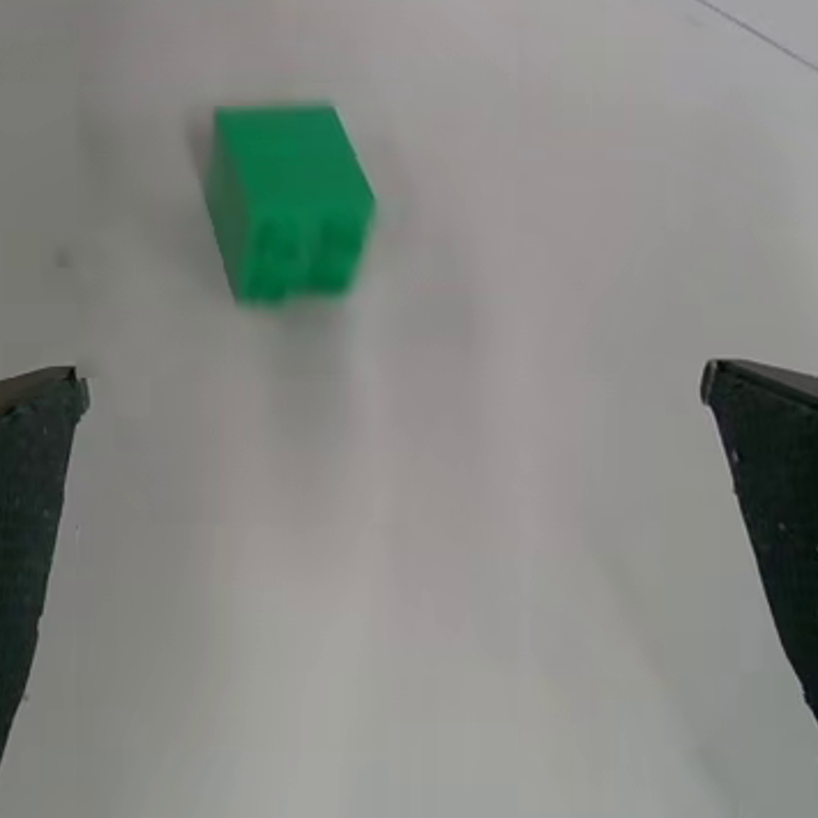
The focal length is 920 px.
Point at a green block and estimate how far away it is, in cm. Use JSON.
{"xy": [291, 203], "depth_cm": 21.3}
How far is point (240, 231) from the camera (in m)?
0.221
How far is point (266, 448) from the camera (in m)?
0.210
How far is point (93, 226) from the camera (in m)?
0.237
